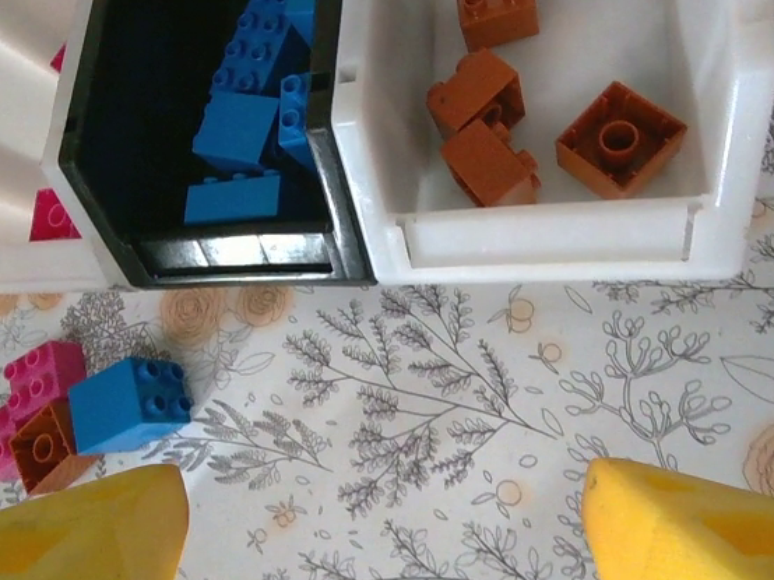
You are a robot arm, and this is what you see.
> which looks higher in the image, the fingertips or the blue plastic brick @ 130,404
The blue plastic brick @ 130,404
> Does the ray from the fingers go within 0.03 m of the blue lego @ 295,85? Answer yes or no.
No
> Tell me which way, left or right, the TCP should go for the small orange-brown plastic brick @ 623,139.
Right
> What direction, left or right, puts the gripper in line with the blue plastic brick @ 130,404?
Left
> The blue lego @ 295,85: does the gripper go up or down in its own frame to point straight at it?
Up
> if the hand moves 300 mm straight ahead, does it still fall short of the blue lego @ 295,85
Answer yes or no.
No
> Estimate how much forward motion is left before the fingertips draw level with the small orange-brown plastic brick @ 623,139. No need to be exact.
13 cm
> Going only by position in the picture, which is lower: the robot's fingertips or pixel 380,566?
Pixel 380,566
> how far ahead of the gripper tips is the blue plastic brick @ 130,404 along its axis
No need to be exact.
12 cm
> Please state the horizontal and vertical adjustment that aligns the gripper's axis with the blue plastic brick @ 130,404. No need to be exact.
Left: 11 cm and down: 8 cm
